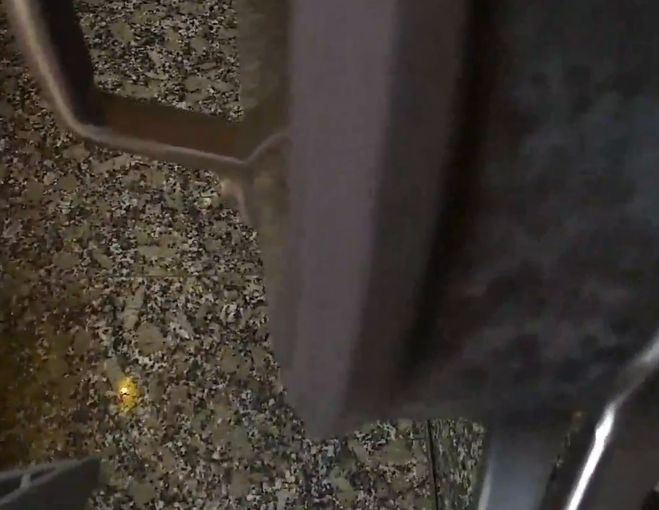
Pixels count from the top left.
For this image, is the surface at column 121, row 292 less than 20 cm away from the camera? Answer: no
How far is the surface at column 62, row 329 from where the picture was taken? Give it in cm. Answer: Roughly 43 cm.
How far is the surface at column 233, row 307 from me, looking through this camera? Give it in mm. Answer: Roughly 455 mm.
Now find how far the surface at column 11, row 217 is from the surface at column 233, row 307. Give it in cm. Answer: Just about 19 cm.
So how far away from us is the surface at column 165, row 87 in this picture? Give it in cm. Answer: That's 53 cm.
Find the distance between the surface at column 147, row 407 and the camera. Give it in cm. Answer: Somewhere near 42 cm.
